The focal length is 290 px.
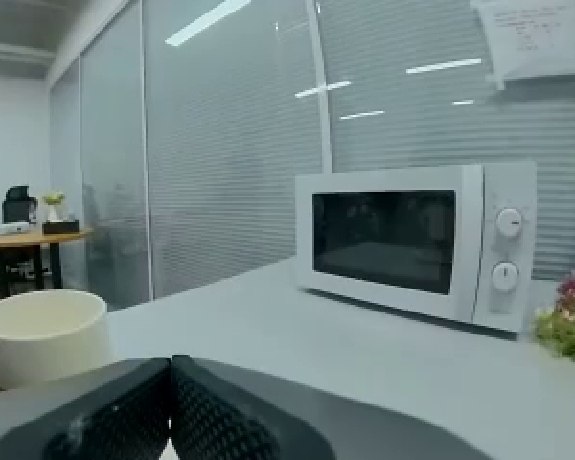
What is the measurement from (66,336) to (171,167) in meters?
1.385

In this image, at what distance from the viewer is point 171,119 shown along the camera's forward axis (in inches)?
52.03

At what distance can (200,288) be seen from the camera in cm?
63.7

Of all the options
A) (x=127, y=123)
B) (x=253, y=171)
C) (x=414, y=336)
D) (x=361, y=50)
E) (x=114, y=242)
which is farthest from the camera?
(x=114, y=242)

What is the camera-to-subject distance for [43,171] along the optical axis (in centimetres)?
238.2

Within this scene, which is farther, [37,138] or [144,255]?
[37,138]

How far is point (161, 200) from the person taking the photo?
143.0 cm

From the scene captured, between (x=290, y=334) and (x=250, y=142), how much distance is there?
0.843 metres

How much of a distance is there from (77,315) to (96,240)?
7.172 ft

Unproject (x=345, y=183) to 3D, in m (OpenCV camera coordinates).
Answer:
(0.109, -0.085, 0.560)

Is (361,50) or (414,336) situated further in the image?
(361,50)

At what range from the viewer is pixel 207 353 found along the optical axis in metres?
0.375

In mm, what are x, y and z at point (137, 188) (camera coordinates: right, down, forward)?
(-870, -246, 1537)

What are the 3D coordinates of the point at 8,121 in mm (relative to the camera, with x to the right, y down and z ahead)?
(-2854, -1199, 1987)

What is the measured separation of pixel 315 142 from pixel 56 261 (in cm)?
173.6

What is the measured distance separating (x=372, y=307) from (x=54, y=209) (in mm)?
2095

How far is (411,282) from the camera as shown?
0.506m

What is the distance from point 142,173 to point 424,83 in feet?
4.614

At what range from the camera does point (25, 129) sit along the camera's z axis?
2160 mm

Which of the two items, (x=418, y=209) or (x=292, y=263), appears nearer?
(x=418, y=209)

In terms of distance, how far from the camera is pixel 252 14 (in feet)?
3.346

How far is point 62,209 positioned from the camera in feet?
5.496

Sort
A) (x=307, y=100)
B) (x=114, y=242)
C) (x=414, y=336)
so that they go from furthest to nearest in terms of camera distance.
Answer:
(x=114, y=242) > (x=307, y=100) > (x=414, y=336)
